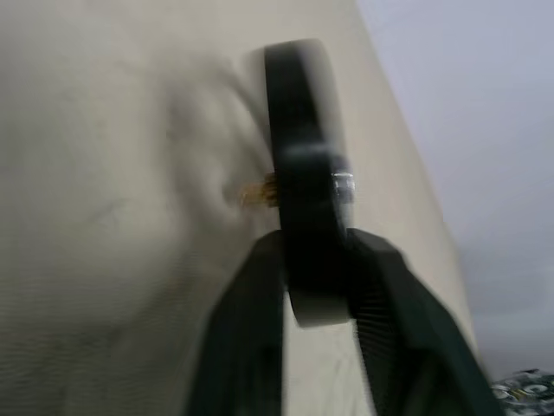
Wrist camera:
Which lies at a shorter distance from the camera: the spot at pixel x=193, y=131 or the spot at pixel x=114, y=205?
spot at pixel x=114, y=205
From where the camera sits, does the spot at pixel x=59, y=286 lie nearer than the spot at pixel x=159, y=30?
Yes.
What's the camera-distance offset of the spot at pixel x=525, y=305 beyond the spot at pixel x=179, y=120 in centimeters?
74.5
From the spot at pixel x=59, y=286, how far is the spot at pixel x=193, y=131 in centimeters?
6.7
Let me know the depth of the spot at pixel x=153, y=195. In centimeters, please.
9.6
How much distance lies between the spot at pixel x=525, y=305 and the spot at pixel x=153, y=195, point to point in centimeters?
104.2
